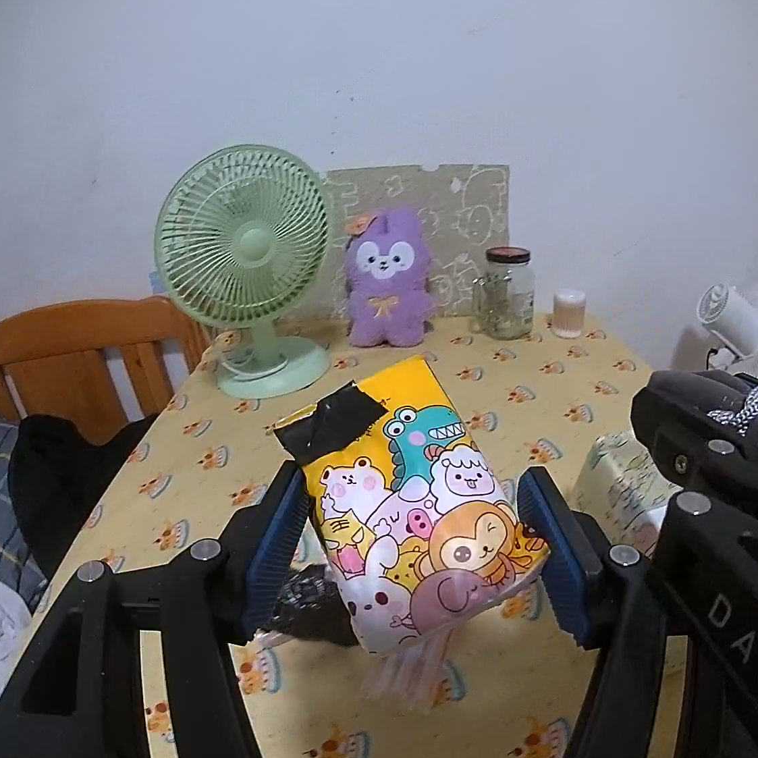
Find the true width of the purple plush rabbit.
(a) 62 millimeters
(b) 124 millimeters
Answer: b
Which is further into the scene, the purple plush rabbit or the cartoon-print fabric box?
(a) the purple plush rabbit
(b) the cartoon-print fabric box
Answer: a
